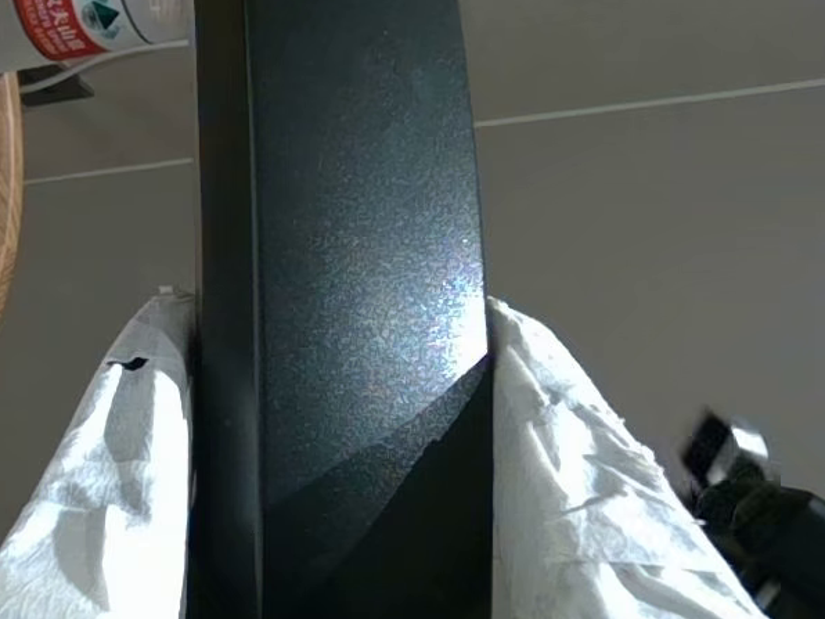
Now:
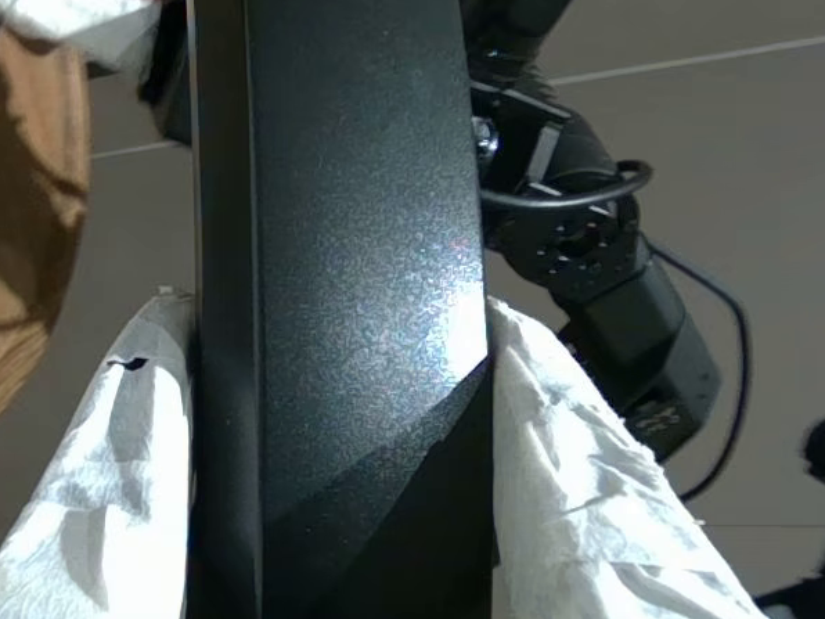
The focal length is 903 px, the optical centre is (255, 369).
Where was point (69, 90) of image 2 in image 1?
[3, 127]
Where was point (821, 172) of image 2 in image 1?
[751, 219]
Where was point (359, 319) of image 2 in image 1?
moved
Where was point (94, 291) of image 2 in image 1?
[42, 315]
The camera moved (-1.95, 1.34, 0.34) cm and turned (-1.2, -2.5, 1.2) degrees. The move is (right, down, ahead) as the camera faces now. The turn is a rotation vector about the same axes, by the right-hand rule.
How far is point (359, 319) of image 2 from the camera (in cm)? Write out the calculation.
Match in image 1: it moved, so can't triangulate
Depth: about 9.9 cm
